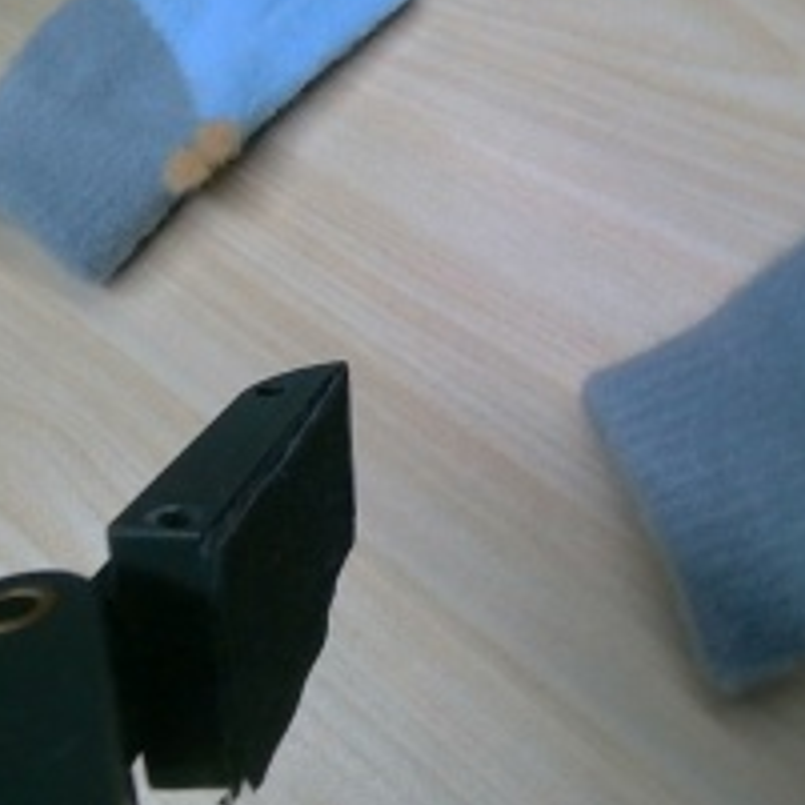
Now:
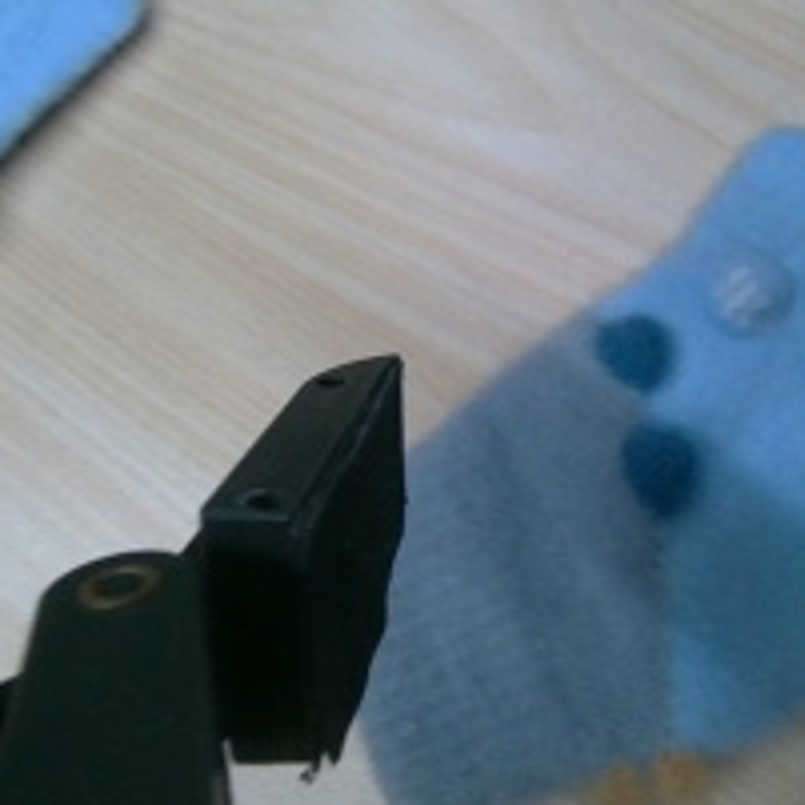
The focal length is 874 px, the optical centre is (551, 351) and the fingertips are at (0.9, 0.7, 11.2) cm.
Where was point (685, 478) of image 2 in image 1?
out of view
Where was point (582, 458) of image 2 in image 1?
out of view
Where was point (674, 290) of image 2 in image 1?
out of view
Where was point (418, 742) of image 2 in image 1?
[733, 573]
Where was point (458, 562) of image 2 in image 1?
[755, 415]
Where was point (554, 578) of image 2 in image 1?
out of view
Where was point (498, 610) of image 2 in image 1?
[798, 457]
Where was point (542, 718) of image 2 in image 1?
out of view
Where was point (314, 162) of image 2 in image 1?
[571, 105]
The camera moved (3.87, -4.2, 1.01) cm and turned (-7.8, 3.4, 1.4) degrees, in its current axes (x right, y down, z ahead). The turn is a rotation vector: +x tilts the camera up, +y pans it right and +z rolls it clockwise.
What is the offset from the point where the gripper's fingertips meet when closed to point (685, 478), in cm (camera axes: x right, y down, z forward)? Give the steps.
In image 1: out of view, so can't triangulate
Depth: about 13.3 cm
Right of the camera = (x - centre x) * depth / focal length = (685 - 551) * 13.3 / 874 = 2.0 cm
Down from the camera = (y - centre y) * depth / focal length = (478 - 351) * 13.3 / 874 = 1.9 cm
From the fingertips = (right, down, depth) - fingertips = (2.0, 1.9, 13.3) - (0.9, 0.7, 11.2) = (1.1, 1.2, 2.1) cm
Would closing now pinch that exact spot? no
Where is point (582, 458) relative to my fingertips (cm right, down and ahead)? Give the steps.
In image 1: out of view, so can't triangulate
Depth: about 13.5 cm
Right of the camera = (x - centre x) * depth / focal length = (582 - 551) * 13.5 / 874 = 0.5 cm
Down from the camera = (y - centre y) * depth / focal length = (458 - 351) * 13.5 / 874 = 1.7 cm
From the fingertips = (right, down, depth) - fingertips = (0.5, 1.7, 13.5) - (0.9, 0.7, 11.2) = (-0.4, 1.0, 2.3) cm
Would closing now pinch that exact spot? no
